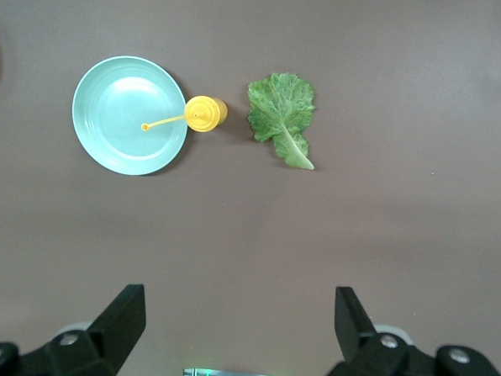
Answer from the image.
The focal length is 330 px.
On a mirror-reversed display of this view, which side of the yellow squeeze bottle at <204, 112> would the green lettuce leaf show up on, right or left?
a. left
b. right
a

Drawing a vertical divider line midway between the green lettuce leaf and the yellow squeeze bottle at <204, 112>, which side of it is the green lettuce leaf on, left or right?
a. left
b. right
b

